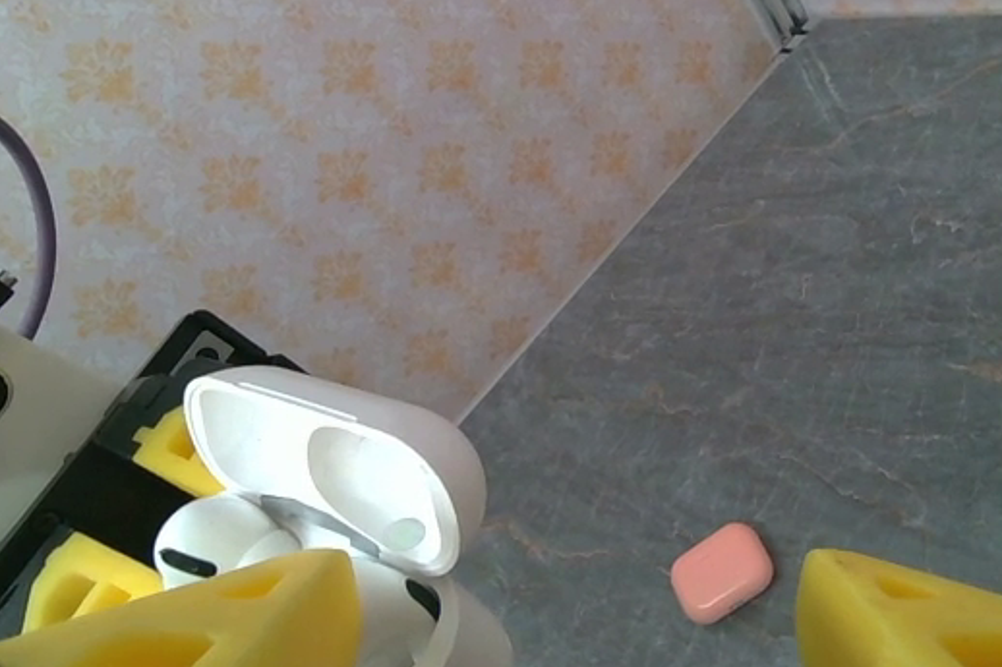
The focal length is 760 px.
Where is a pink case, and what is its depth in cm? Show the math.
Location: (722, 573)
Edges: (677, 603), (764, 545)
Apparent size = sqrt((764 - 677)^2 + (603 - 545)^2) = 105 px
True size ≈ 6.1 cm
Depth = focal length * true size / apparent size = 760 * 6.1 / 105 = 44.2 cm
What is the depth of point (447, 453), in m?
0.100
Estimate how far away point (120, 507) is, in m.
0.164
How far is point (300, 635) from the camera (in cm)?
7.7
